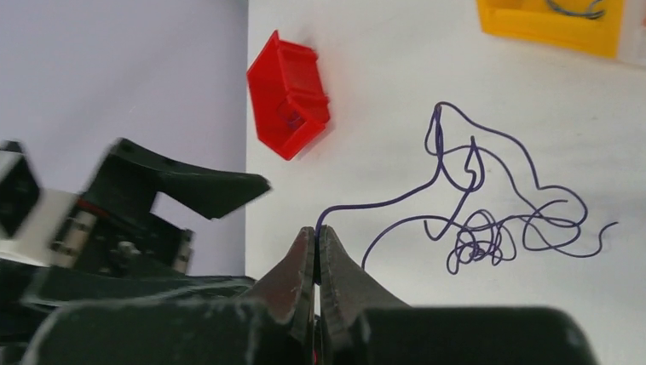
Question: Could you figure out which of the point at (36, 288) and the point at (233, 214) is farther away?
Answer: The point at (233, 214) is further away.

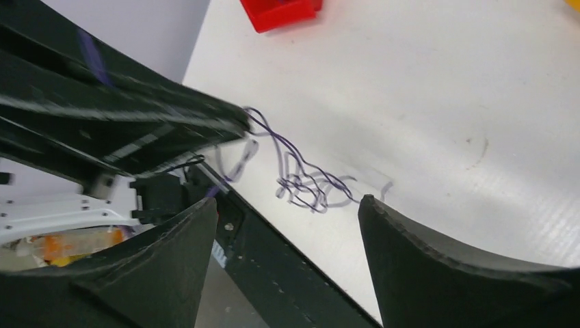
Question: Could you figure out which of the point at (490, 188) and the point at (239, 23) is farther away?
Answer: The point at (239, 23) is further away.

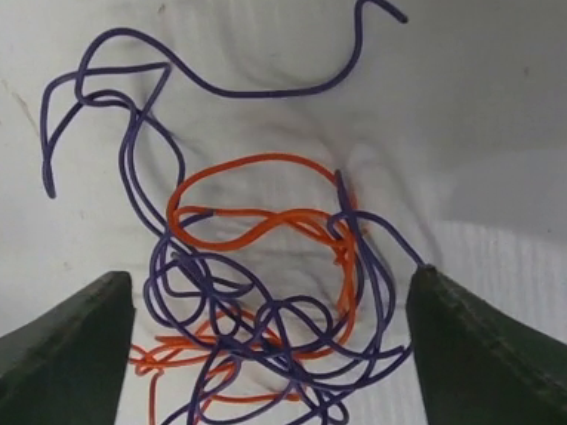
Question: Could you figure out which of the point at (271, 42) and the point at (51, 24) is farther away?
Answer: The point at (51, 24) is further away.

